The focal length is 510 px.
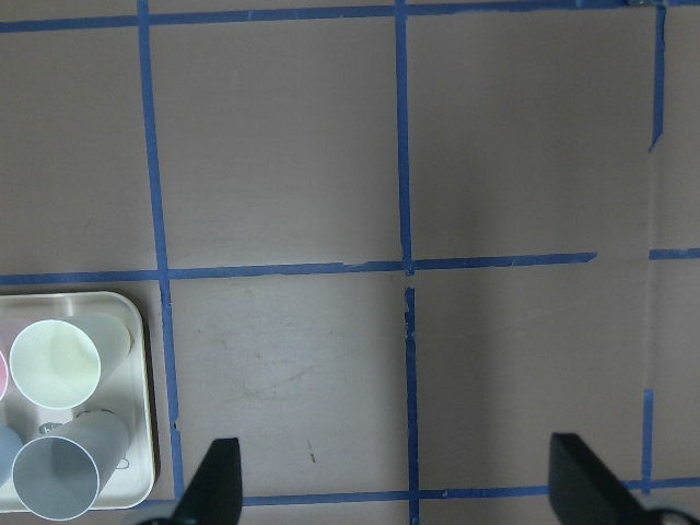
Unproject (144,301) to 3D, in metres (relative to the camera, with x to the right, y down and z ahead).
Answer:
(-0.207, 0.039, 0.498)

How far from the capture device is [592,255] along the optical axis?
0.496 meters

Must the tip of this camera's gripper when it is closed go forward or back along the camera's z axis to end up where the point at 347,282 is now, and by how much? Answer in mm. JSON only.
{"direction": "forward", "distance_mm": 337}

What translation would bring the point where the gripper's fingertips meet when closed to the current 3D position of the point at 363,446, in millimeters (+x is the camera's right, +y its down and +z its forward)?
(-3, 131, 356)

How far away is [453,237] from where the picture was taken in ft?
1.619

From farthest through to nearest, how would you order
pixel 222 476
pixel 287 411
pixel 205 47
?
pixel 287 411 > pixel 205 47 > pixel 222 476

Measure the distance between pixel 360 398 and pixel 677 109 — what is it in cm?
41.6

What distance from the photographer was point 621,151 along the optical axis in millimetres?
485

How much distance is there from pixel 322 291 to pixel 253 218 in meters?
0.098

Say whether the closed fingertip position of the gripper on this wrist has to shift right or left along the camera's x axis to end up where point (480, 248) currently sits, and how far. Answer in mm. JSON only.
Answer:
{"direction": "right", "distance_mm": 111}

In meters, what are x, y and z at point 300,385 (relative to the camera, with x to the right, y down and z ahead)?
(-0.055, 0.125, 0.509)

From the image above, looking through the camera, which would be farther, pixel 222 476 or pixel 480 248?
pixel 480 248

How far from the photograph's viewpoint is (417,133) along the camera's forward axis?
48.2cm

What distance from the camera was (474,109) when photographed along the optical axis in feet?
1.575

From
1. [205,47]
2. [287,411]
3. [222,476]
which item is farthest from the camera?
[287,411]

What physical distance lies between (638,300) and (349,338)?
0.949 ft

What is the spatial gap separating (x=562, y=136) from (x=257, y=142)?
0.956ft

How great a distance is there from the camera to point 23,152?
48.1cm

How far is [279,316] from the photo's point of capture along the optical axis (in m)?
0.501

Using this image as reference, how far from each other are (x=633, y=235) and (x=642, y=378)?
0.480 feet

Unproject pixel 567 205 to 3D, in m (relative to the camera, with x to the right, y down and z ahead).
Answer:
(0.206, -0.055, 0.491)

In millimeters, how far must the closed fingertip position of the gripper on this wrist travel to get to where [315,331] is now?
346

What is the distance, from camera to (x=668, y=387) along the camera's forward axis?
512 millimetres

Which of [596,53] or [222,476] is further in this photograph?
[596,53]

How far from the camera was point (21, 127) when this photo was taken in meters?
0.479

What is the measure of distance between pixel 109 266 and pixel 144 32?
22.4 centimetres
